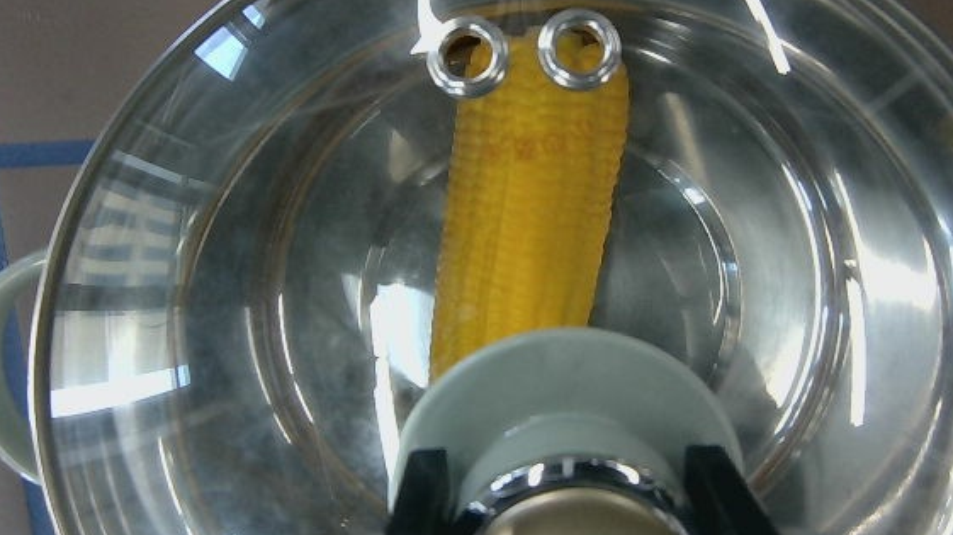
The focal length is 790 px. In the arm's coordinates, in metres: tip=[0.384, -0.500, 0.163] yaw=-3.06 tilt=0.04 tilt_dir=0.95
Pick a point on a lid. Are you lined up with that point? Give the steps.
Lid: pixel (826, 225)
Where the gripper would land: (566, 490)
Offset right in the image ≈ 0.089 m
Offset up in the image ≈ 0.036 m
Image right, in the arm's axes = (cos(yaw), sin(yaw)) = (cos(-3.06), sin(-3.06)) = (-0.997, -0.082)
Image up, in the arm's axes = (-sin(yaw), cos(yaw)) = (0.082, -0.997)
Move = offset right * image right + offset up * image up = 0.089 * (-0.997, -0.082) + 0.036 * (0.082, -0.997) = (-0.086, -0.043) m
Target = tip + move = (0.384, -0.500) + (-0.086, -0.043) = (0.298, -0.543) m
Length of the move = sqrt((-0.086)^2 + (-0.043)^2) = 0.096 m
Lined up (within 0.02 m)? 0.096 >= 0.02, so no
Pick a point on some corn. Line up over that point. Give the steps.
Corn: pixel (539, 145)
Where the gripper would land: (566, 490)
Offset right in the image ≈ -0.004 m
Offset up in the image ≈ 0.067 m
Image right, in the arm's axes = (cos(yaw), sin(yaw)) = (cos(-3.06), sin(-3.06)) = (-0.997, -0.082)
Image up, in the arm's axes = (-sin(yaw), cos(yaw)) = (0.082, -0.997)
Move = offset right * image right + offset up * image up = -0.004 * (-0.997, -0.082) + 0.067 * (0.082, -0.997) = (0.009, -0.066) m
Target = tip + move = (0.384, -0.500) + (0.009, -0.066) = (0.393, -0.566) m
Length of the move = sqrt(0.009^2 + (-0.066)^2) = 0.067 m
Already lined up (within 0.02 m)? 0.067 >= 0.02, so no
